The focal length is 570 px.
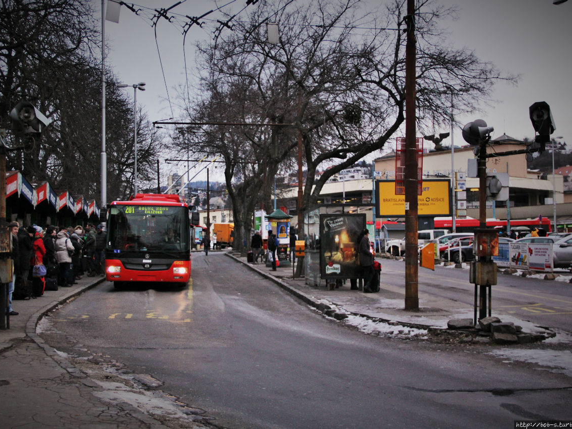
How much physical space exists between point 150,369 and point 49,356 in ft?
5.05

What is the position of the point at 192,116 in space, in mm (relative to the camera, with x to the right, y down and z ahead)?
(-5691, -5999, 35019)

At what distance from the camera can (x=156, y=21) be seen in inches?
595

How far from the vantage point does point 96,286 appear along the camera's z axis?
19750 millimetres

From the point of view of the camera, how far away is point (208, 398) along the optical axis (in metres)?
6.07

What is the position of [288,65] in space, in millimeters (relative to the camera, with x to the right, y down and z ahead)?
(74, -5596, 21521)

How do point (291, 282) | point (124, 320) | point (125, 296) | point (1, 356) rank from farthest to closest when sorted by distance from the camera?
point (291, 282)
point (125, 296)
point (124, 320)
point (1, 356)

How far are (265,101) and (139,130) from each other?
27.9 metres

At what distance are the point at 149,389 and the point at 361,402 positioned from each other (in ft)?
7.83

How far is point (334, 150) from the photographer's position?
71.3ft

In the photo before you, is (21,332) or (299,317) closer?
(21,332)

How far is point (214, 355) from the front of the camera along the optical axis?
8442 millimetres

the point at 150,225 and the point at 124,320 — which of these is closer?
the point at 124,320

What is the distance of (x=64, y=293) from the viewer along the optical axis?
16269mm

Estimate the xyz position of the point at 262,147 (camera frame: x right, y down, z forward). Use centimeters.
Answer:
(-143, -417, 3551)

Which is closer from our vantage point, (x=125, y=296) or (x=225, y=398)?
(x=225, y=398)

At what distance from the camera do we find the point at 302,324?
39.4ft

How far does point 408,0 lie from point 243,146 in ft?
87.6

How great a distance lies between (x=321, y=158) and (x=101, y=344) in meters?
14.3

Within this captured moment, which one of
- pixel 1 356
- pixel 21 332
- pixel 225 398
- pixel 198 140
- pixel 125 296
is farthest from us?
pixel 198 140

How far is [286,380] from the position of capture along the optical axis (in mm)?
6880

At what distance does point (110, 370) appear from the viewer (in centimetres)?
741

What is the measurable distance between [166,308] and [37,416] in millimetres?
9368
